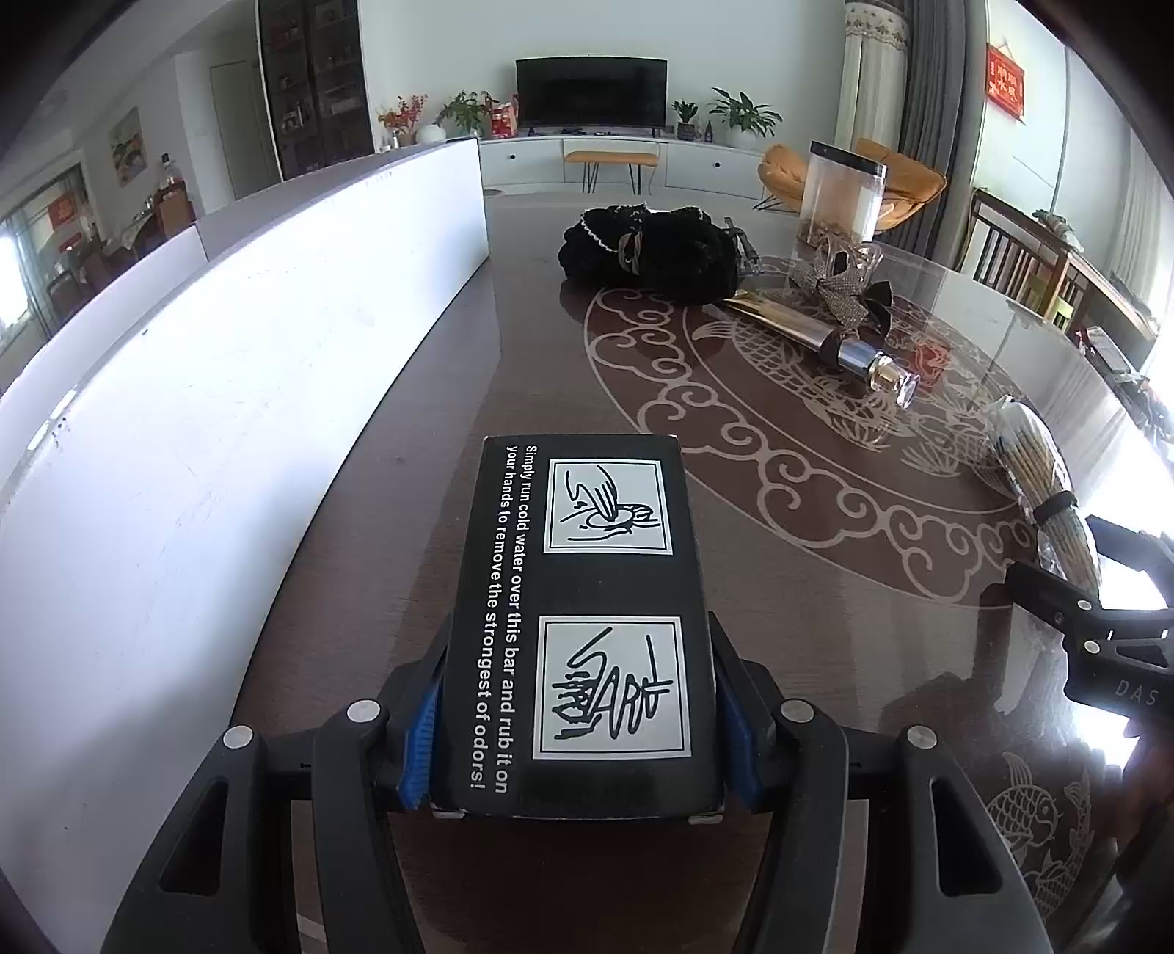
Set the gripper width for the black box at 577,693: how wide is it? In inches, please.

It measures about 2.1 in.

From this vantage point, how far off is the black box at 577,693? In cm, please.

About 8.1 cm.

